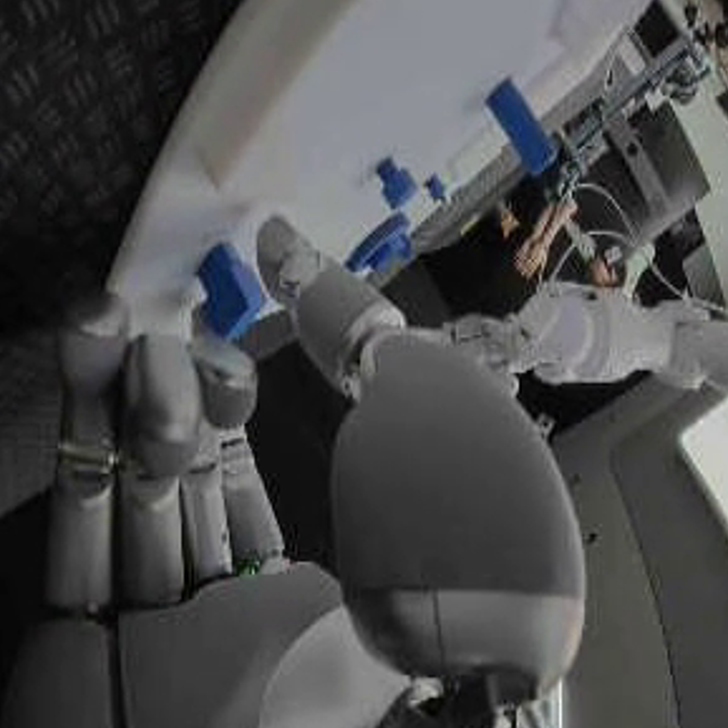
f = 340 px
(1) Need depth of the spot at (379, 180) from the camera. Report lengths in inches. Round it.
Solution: Around 6 inches.
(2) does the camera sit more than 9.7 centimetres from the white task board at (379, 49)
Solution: No.
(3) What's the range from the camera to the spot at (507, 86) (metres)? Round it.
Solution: Around 0.13 metres.
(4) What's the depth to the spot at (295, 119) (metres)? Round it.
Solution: Around 0.07 metres.
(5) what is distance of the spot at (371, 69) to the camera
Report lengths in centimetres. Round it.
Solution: Around 7 centimetres.
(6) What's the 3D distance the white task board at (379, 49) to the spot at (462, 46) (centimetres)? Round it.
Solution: Around 4 centimetres.
